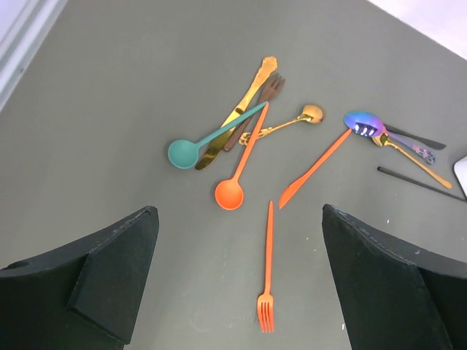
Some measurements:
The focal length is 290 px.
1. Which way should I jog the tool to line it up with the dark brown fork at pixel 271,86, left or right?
right
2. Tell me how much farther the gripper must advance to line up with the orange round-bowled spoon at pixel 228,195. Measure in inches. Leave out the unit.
6.3
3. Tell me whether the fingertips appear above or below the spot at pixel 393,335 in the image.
above
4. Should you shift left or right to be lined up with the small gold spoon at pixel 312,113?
right
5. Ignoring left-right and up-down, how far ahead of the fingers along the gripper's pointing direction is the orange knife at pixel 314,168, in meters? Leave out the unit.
0.222
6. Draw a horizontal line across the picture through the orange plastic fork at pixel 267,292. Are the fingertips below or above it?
above
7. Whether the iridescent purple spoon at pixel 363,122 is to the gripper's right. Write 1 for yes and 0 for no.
1
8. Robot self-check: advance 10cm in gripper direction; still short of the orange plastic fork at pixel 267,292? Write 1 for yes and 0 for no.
0
